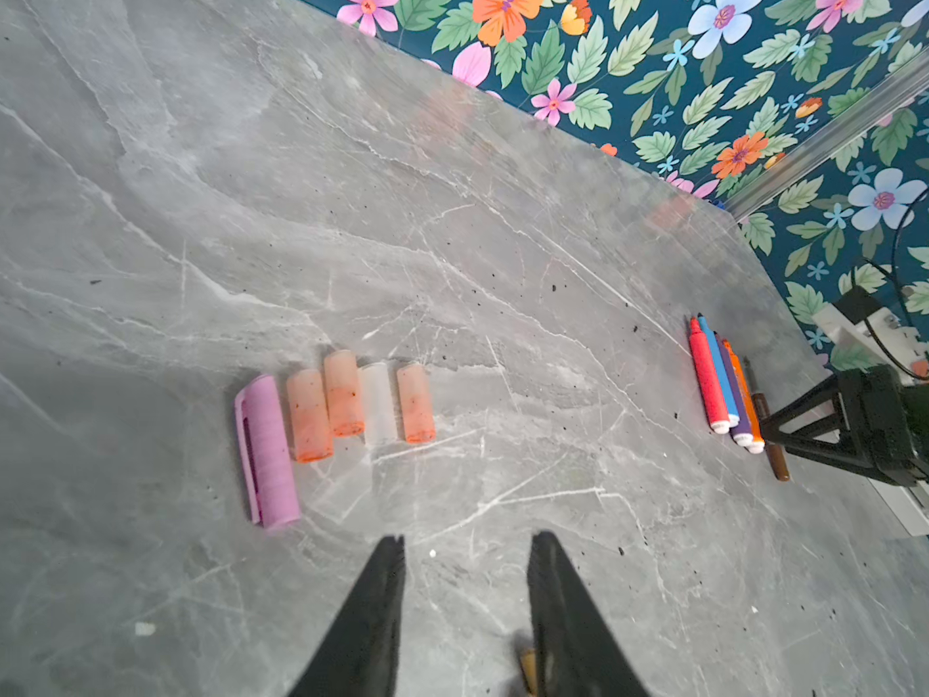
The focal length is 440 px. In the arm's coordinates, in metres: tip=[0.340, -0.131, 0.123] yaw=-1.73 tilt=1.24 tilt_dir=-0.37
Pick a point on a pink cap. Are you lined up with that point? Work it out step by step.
Pink cap: at (257, 405)
Going straight down, the gripper lands at: (310, 630)
Offset right in the picture ≈ -0.042 m
Offset up in the picture ≈ 0.069 m
Picture right, in the arm's axes = (cos(yaw), sin(yaw)) = (cos(-1.73), sin(-1.73)) = (-0.159, -0.987)
Picture up, in the arm's axes = (-sin(yaw), cos(yaw)) = (0.987, -0.159)
Move = offset right · picture right + offset up · picture up = -0.042 · (-0.159, -0.987) + 0.069 · (0.987, -0.159) = (0.075, 0.030) m
Goal = tip + move = (0.340, -0.131) + (0.075, 0.030) = (0.415, -0.101) m
Distance to move = √(0.075² + 0.030²) = 0.081 m
Lined up (within 0.02 m)? 0.081 ≥ 0.02, so no
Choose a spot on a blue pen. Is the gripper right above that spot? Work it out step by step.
Blue pen: at (717, 353)
Going straight down, the gripper lands at: (310, 630)
Offset right in the picture ≈ 0.346 m
Offset up in the picture ≈ 0.229 m
Picture right, in the arm's axes = (cos(yaw), sin(yaw)) = (cos(-1.73), sin(-1.73)) = (-0.159, -0.987)
Picture up, in the arm's axes = (-sin(yaw), cos(yaw)) = (0.987, -0.159)
Move = offset right · picture right + offset up · picture up = 0.346 · (-0.159, -0.987) + 0.229 · (0.987, -0.159) = (0.171, -0.378) m
Goal = tip + move = (0.340, -0.131) + (0.171, -0.378) = (0.511, -0.509) m
Distance to move = √(0.171² + (-0.378)²) = 0.415 m
Lined up (within 0.02 m)? 0.415 ≥ 0.02, so no
